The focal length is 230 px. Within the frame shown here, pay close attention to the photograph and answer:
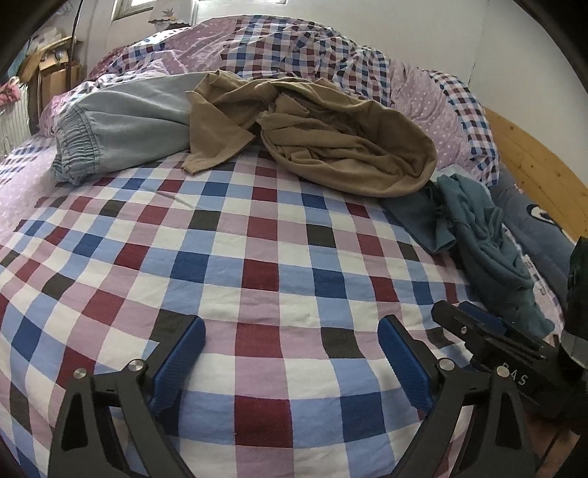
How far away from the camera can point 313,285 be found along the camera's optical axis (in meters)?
0.16

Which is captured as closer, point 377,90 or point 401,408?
point 401,408

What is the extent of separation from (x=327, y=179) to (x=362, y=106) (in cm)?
11.9

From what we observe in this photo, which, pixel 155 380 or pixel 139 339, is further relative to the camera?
pixel 139 339

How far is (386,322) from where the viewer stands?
103 mm

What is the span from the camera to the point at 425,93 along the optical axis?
52.0cm

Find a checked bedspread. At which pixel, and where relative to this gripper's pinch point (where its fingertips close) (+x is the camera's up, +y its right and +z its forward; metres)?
(257,272), offset (0.023, -0.022, 0.023)

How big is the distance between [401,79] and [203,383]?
944 mm

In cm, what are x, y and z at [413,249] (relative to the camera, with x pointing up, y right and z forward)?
(0.6, 13.3, 21.8)

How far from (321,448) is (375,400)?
38mm

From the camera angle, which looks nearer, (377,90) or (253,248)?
(253,248)

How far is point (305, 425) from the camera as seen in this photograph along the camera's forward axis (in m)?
0.08

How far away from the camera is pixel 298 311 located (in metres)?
0.14

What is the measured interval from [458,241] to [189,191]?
303 mm

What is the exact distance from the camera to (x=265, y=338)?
0.393 ft

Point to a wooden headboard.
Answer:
[533, 177]

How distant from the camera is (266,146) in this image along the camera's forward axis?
250 mm

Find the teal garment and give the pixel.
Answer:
[485,239]

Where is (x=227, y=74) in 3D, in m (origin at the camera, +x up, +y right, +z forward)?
(0.267, -0.091, 0.246)

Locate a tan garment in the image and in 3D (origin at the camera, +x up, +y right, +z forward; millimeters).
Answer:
(331, 140), at (137, 50, 243)

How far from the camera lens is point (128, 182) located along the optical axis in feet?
0.64
